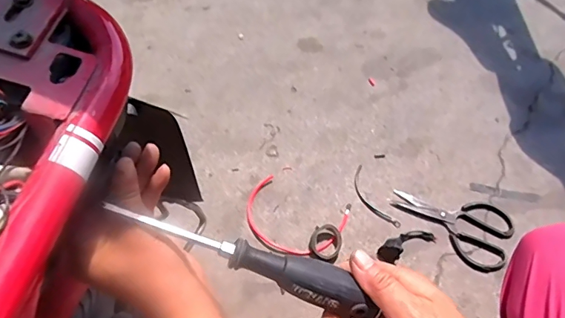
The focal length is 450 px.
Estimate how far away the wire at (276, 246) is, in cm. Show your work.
Edge pixels: (248, 197), (341, 233)
Actual size ≈ 18.3 cm
Size in the image = √((341 - 248)² + (233 - 197)²) = 100 px
Distance = focal length × actual size / size in the image = 450 × 18.3 / 100 = 82.3 cm
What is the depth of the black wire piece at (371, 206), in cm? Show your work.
Edge pixels: (357, 166), (398, 228)
Actual size ≈ 14.0 cm
Size in the image = √((398 - 357)² + (228 - 166)²) = 74 px
Distance = focal length × actual size / size in the image = 450 × 14.0 / 74 = 85.1 cm
